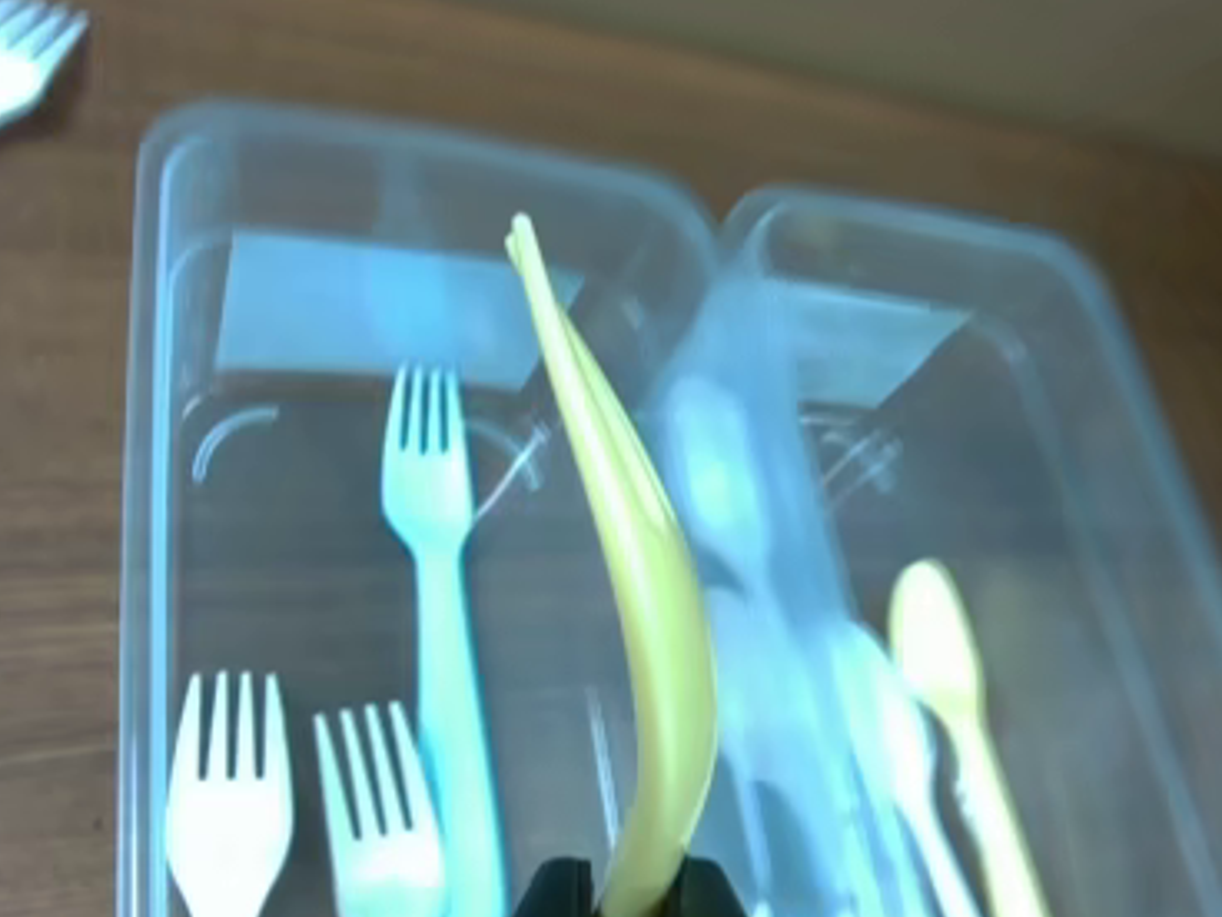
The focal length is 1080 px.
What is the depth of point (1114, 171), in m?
0.553
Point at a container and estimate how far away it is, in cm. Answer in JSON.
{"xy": [871, 363], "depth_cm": 36.2}
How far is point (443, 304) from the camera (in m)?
0.293
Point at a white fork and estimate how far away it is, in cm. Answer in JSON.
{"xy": [390, 862], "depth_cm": 26.0}
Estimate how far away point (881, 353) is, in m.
0.359
